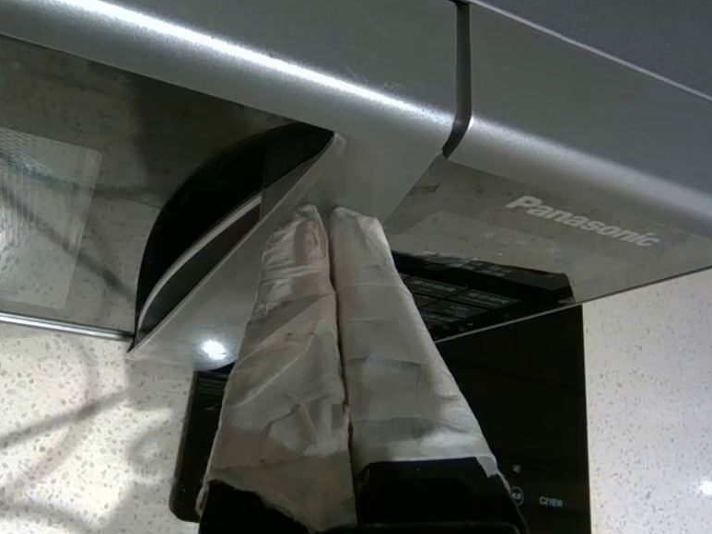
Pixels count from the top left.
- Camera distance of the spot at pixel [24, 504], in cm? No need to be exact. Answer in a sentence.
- The spot at pixel [24, 504] has a depth from the camera of 28 centimeters.
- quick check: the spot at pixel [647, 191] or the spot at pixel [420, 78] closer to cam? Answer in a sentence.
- Between the spot at pixel [647, 191] and the spot at pixel [420, 78], the lens is nearest to the spot at pixel [420, 78].
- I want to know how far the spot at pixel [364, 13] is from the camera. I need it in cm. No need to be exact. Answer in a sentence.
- The distance between the camera and the spot at pixel [364, 13] comes out to 10 centimeters.
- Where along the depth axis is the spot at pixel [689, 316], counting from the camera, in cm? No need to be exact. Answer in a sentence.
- The range from the camera to the spot at pixel [689, 316] is 62 centimeters.
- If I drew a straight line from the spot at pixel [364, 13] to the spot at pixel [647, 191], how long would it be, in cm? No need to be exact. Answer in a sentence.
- The 3D distance between the spot at pixel [364, 13] and the spot at pixel [647, 191] comes to 6 centimeters.
